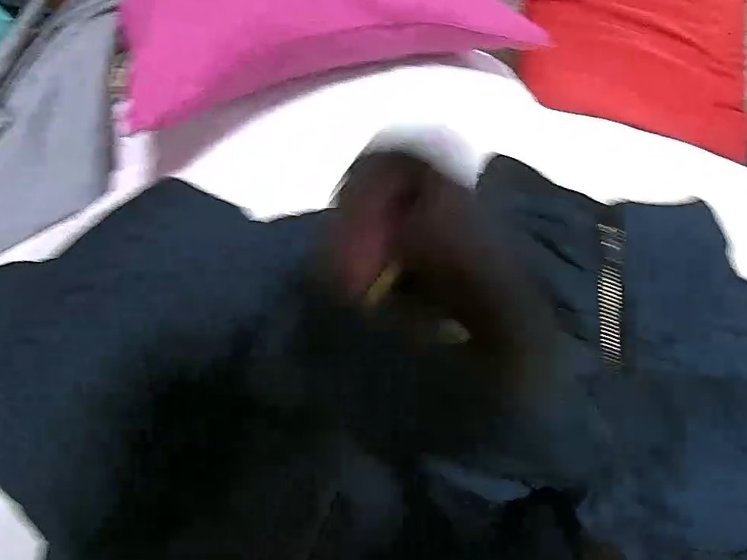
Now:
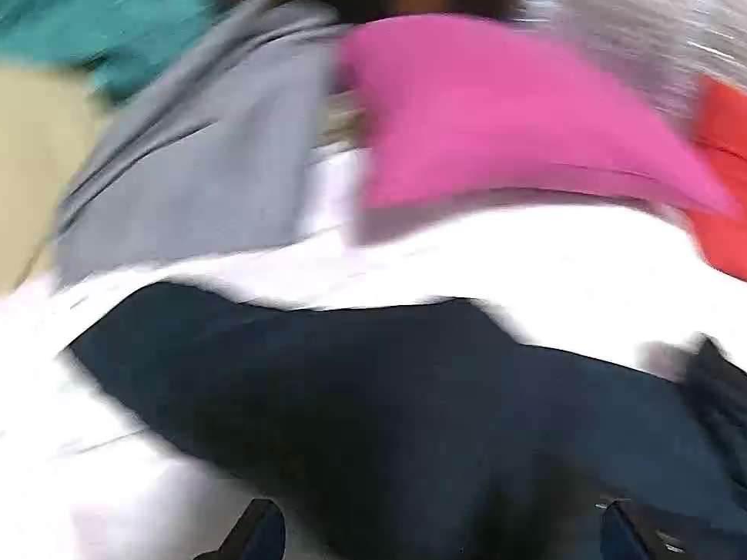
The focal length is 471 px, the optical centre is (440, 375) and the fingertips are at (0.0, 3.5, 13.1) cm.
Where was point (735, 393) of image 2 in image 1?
[523, 198]
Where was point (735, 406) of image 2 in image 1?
[526, 213]
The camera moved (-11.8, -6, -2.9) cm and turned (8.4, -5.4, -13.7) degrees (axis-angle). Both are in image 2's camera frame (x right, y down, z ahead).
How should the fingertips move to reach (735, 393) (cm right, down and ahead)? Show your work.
In image 1: (523, 198)
Lens distortion: too large to triangulate
Depth ~ 29.2 cm
Right of the camera ~ 21.3 cm
Down from the camera ~ 1.3 cm
From the fingertips = (right, down, depth) - fingertips = (21.3, 1.3, 29.2) - (0.0, 3.5, 13.1) = (21.3, -2.2, 16.1) cm
Between the fingers? no
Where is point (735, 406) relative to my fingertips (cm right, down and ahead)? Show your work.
In image 1: (526, 213)
Lens distortion: too large to triangulate
Depth ~ 29.0 cm
Right of the camera ~ 21.2 cm
Down from the camera ~ 2.2 cm
From the fingertips = (right, down, depth) - fingertips = (21.2, 2.2, 29.0) - (0.0, 3.5, 13.1) = (21.2, -1.3, 15.9) cm
Between the fingers? no
